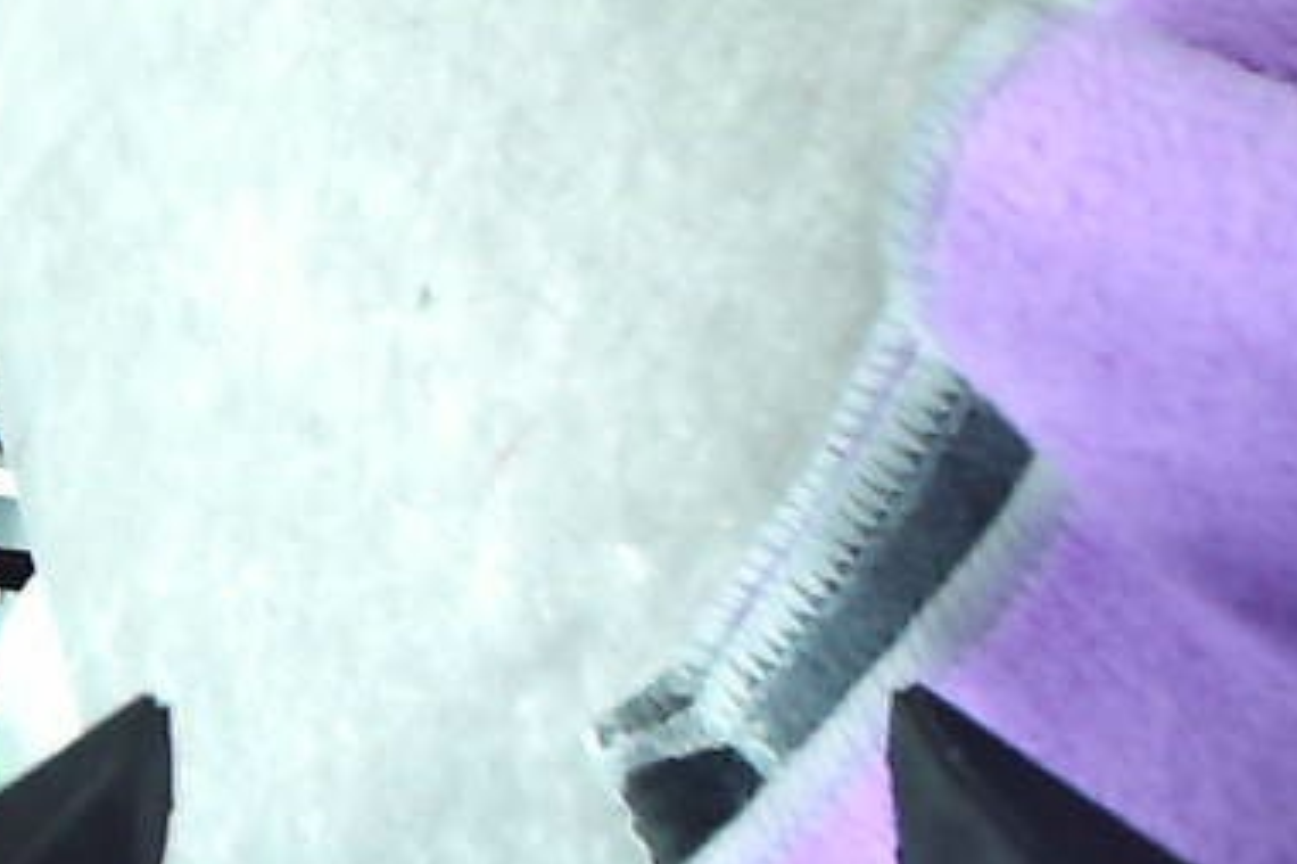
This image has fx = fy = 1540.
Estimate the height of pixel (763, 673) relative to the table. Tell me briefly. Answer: Its height is 0.7 inches.
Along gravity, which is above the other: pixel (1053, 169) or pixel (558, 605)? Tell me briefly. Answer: It's pixel (1053, 169).
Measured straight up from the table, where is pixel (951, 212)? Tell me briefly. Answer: It's 1.1 inches up.
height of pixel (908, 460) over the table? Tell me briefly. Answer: Its height is 0.6 inches.
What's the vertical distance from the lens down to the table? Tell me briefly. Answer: It's 5.4 inches up.
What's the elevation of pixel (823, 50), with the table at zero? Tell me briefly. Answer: It's 0.0 inches up.
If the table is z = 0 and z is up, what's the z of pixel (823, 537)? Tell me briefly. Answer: It's 0.7 inches up.
